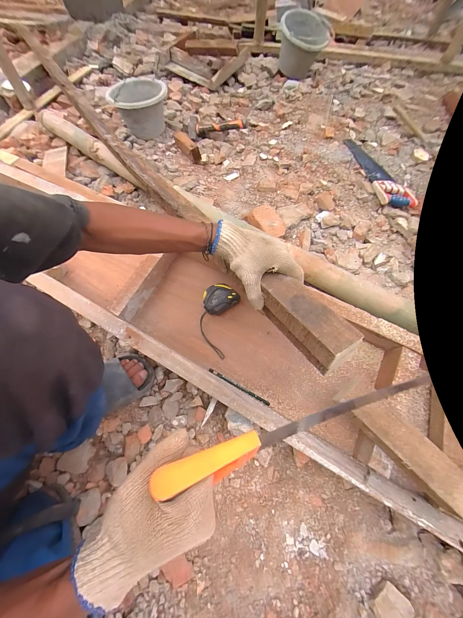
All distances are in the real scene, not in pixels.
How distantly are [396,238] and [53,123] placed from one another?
55.44 inches

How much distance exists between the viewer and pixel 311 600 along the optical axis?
0.391m

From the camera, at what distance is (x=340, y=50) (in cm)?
131.6

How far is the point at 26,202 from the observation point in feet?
0.782

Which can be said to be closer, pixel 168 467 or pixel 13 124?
pixel 168 467

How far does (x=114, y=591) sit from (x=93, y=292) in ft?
1.865

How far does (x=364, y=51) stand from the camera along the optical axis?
4.564 feet

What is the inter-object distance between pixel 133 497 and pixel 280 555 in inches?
15.34

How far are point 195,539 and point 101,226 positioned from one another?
358 millimetres

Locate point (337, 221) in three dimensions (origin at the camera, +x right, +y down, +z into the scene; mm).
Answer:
(366, -303, 807)

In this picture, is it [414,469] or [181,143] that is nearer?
[414,469]

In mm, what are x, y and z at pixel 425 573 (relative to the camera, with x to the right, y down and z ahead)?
(333, 454, 401)

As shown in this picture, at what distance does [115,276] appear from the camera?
2.080 ft

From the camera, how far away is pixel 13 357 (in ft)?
0.512

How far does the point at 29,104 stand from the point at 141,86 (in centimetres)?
62.6

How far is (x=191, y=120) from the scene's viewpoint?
1068 mm

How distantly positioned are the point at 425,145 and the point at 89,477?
165.7 cm

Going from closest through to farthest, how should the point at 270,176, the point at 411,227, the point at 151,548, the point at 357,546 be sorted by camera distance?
the point at 151,548
the point at 357,546
the point at 411,227
the point at 270,176

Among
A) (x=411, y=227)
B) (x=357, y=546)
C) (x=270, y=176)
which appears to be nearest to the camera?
(x=357, y=546)

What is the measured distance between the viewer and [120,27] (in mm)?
1498

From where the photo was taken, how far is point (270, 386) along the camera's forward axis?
1.642 ft

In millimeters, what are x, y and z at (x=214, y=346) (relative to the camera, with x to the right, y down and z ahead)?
(-40, 86, 545)

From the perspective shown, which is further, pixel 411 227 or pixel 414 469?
pixel 411 227
